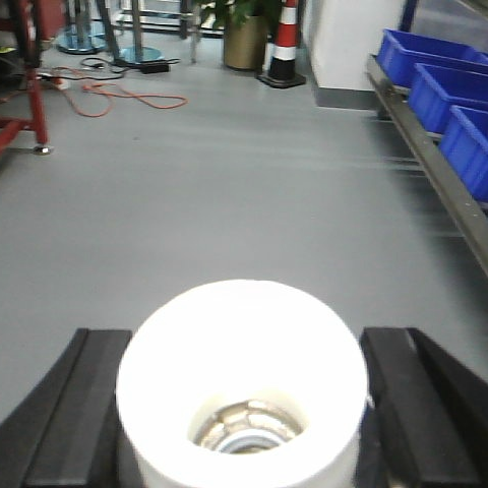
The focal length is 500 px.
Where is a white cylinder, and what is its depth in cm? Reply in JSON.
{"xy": [236, 341], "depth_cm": 11.7}
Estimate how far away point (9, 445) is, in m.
0.074
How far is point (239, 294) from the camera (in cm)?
12.0
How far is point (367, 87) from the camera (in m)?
2.851
